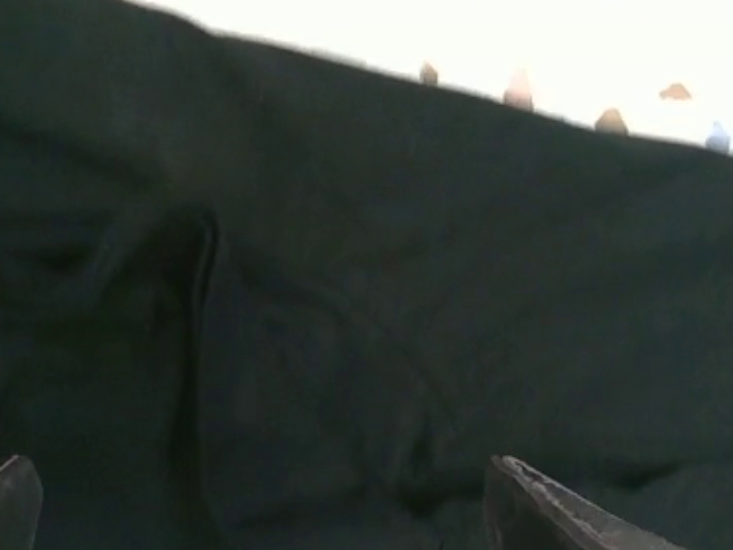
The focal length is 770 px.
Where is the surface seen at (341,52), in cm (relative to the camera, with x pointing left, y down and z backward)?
(0.8, -6.8, -24.5)

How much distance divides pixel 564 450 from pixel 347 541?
0.286 feet

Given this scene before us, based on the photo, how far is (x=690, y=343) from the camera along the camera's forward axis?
30.3 cm

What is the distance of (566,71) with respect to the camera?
0.28 m

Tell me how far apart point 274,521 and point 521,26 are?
0.599 feet

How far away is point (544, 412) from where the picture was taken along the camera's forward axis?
0.28 metres

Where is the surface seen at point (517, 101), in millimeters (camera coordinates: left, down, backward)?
(-50, -58, -270)

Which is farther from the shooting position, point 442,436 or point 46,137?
point 442,436

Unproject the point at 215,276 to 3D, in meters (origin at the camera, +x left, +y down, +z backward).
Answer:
(0.045, 0.001, -0.228)

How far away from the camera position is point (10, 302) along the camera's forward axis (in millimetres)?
206

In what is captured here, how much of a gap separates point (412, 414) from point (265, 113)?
108mm

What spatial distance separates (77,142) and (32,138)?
12mm

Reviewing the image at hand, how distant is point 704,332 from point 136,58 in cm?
22.9

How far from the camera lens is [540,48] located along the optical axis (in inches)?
10.76

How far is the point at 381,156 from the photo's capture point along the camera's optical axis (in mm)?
247

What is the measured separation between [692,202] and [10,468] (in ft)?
0.85

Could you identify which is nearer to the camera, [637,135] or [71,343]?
[71,343]

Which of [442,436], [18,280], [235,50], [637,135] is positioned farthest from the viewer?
[637,135]

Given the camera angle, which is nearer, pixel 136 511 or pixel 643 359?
pixel 136 511

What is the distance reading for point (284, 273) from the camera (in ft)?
0.77

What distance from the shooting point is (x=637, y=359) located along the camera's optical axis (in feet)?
0.96

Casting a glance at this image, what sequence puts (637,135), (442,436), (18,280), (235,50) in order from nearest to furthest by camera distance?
1. (18,280)
2. (235,50)
3. (442,436)
4. (637,135)

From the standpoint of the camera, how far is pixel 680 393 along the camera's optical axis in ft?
0.99
